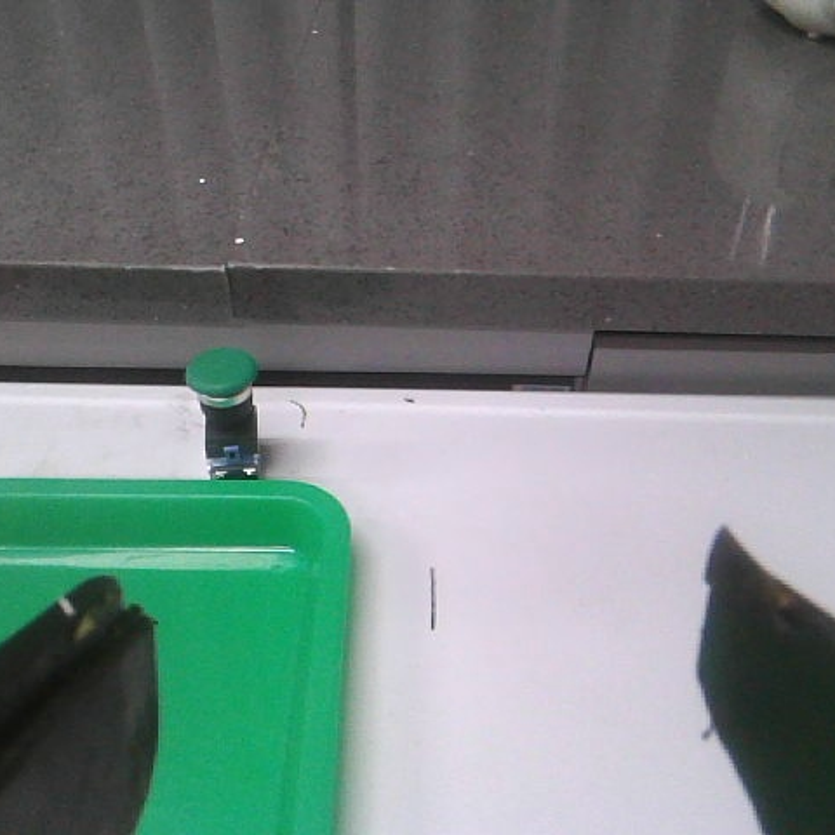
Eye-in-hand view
Question: the fingertips are the origin. camera axes are x right, y forward, z up. where is the green button, in centimeters?
Answer: (-10.0, 34.0, 4.5)

